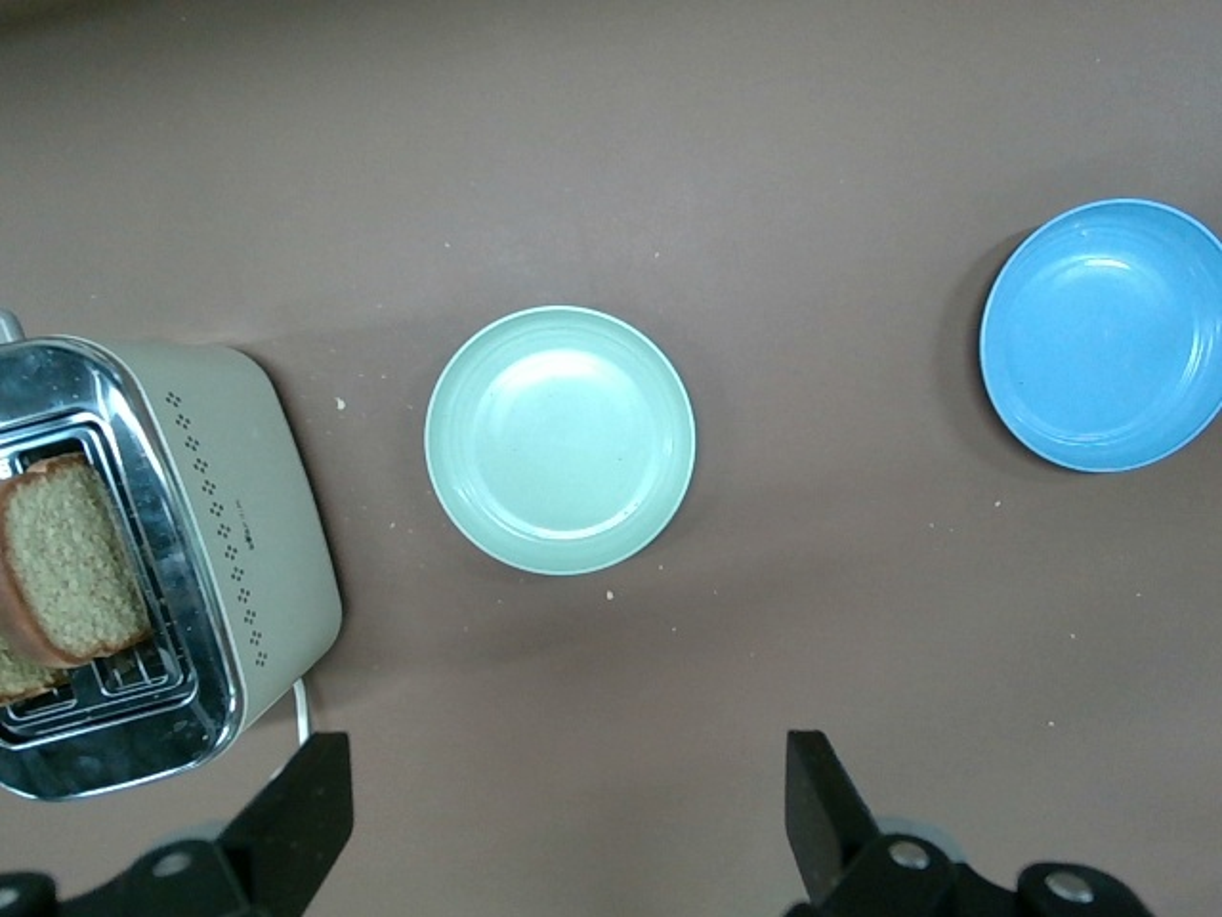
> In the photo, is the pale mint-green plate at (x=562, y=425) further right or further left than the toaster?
right
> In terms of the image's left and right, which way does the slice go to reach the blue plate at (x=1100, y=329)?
right
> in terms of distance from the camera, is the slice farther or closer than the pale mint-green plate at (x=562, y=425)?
closer
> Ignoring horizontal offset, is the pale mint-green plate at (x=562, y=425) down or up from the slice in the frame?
up
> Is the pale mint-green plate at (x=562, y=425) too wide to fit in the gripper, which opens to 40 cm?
No
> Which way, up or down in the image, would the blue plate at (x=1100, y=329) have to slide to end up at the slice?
down
